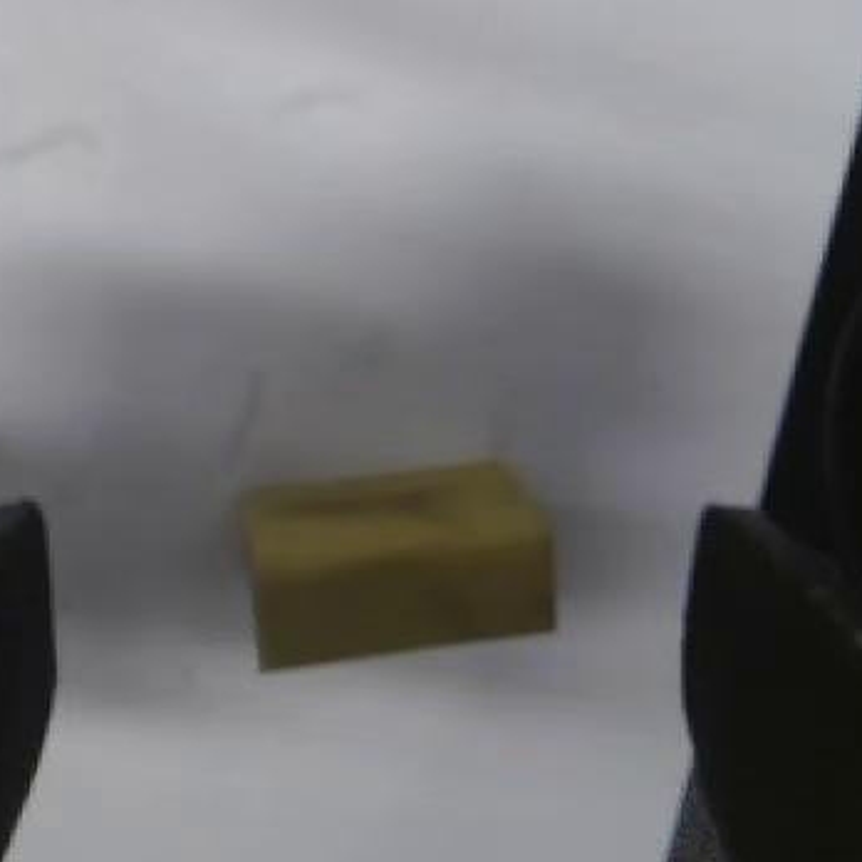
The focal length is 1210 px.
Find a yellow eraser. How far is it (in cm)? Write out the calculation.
Location: (397, 561)
Edge pixels: (253, 580), (551, 546)
Span in the image = √((551 - 253)² + (580 - 546)²) = 300 px
True span ≈ 3.2 cm
Distance from the camera = focal length · true span / span in the image = 1210 · 3.2 / 300 = 12.9 cm
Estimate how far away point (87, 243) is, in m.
0.135
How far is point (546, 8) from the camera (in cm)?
13.6
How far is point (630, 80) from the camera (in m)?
0.139
